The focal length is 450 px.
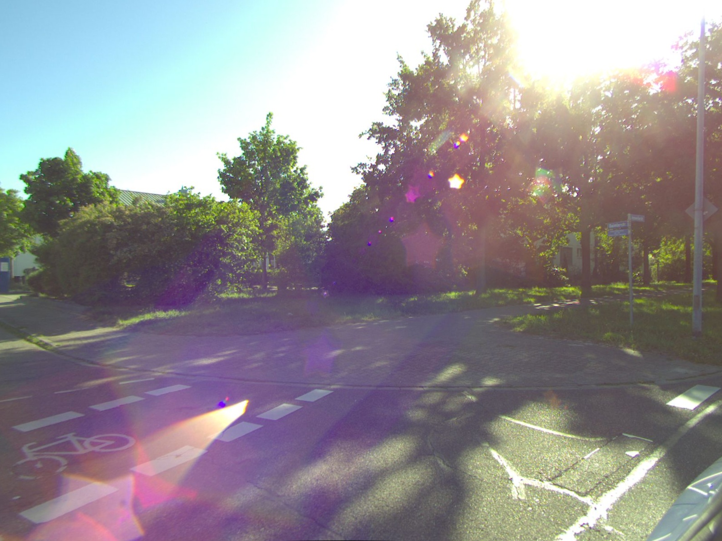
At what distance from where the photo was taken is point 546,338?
9535 mm

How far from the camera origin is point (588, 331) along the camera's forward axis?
10166mm

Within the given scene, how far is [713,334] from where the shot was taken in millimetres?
9494

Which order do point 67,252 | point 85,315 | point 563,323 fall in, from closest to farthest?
point 563,323
point 85,315
point 67,252

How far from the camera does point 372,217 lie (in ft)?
69.0

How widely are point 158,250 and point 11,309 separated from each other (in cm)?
623

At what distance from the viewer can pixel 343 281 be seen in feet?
68.3

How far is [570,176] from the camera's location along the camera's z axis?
19972 mm

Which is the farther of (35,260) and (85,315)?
(35,260)

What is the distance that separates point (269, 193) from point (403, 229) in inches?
311

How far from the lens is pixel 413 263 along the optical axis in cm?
2360

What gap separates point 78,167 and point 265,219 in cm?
1025

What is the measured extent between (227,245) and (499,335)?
373 inches

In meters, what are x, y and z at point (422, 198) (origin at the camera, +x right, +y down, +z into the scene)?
(2.78, -3.17, 20.54)

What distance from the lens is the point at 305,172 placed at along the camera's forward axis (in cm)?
2542

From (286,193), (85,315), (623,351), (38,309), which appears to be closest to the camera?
(623,351)

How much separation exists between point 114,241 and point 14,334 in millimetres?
3650

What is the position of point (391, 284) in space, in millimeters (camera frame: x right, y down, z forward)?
(1400, 638, 21212)

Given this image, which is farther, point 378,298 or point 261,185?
point 261,185

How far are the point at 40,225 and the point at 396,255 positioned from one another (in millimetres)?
15367

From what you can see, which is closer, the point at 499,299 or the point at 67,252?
the point at 67,252

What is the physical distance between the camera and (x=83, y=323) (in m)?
11.4

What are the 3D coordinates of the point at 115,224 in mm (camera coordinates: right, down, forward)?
(-7742, -1397, 13806)
